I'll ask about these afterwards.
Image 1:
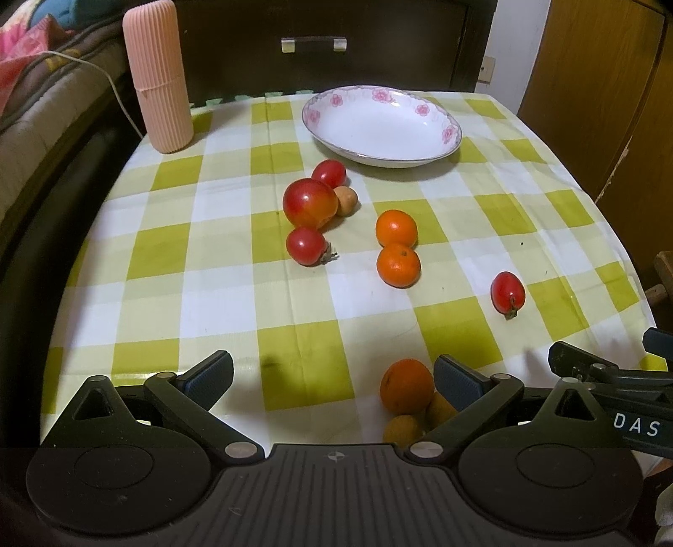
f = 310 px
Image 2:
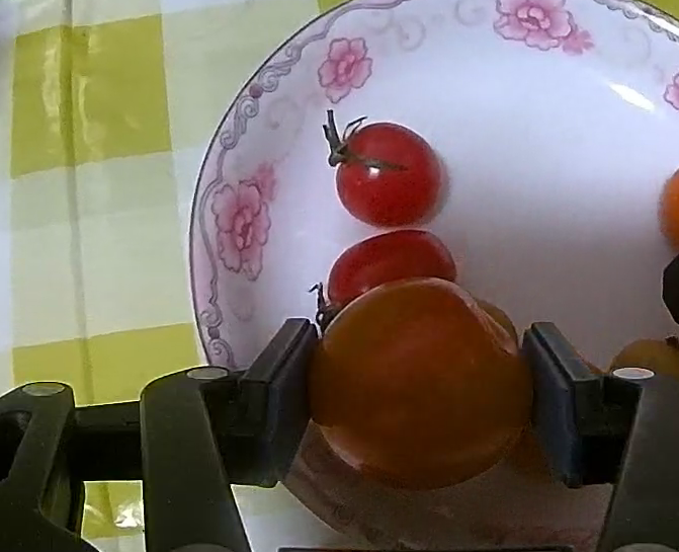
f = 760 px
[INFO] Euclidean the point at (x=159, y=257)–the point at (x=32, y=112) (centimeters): 7.1
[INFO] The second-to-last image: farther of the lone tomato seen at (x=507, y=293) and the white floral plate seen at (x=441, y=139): white floral plate
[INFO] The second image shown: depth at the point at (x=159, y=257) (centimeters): 21.8
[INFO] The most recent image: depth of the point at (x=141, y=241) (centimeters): 22.0
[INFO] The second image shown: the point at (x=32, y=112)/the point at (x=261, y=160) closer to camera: point at (x=261, y=160)
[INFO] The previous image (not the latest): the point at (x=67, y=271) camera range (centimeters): 21.3
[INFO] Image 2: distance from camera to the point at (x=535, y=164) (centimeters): 22.4
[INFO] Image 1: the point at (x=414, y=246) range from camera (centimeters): 25.8
